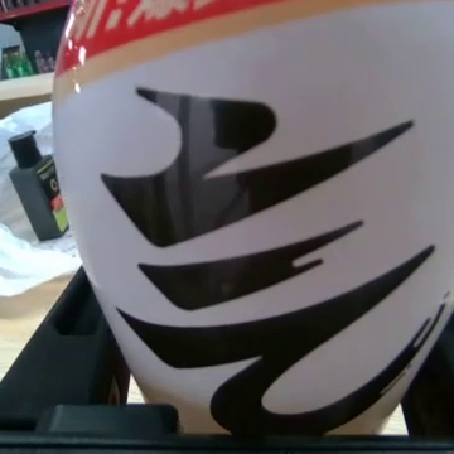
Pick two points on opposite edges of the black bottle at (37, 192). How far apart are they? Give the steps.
True size: about 13.9 cm
Edges: (24, 132), (47, 238)
Size in pixels = sqrt((47 - 24)^2 + (238 - 132)^2) = 108 px
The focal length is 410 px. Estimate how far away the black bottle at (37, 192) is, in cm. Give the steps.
Depth = focal length * true size / size in pixels = 410 * 13.9 / 108 = 52.8 cm
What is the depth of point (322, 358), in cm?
6.4
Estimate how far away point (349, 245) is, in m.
0.055
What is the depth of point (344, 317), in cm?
6.1
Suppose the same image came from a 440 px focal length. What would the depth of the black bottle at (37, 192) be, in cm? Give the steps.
Depth = focal length * true size / size in pixels = 440 * 13.9 / 108 = 56.6 cm
